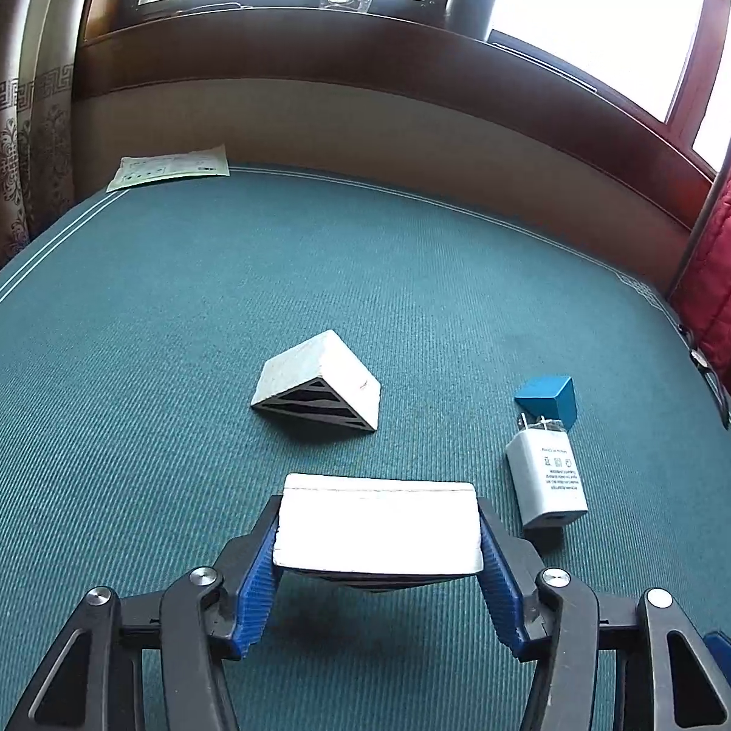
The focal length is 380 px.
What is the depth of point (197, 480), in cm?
13.5
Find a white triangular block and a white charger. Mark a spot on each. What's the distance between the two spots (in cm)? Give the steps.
White triangular block: pixel (317, 381), depth ≈ 14.7 cm
White charger: pixel (540, 456), depth ≈ 15.6 cm
Difference in the image plane ≈ 10.2 cm
Depth difference = 15.6 - 14.7 = 0.9 cm
Total distance = sqrt(difference in the image plane^2 + depth difference^2) = sqrt(10.2^2 + 0.9^2) = 10.2 cm
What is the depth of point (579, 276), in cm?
36.9
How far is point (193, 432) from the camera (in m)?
0.148
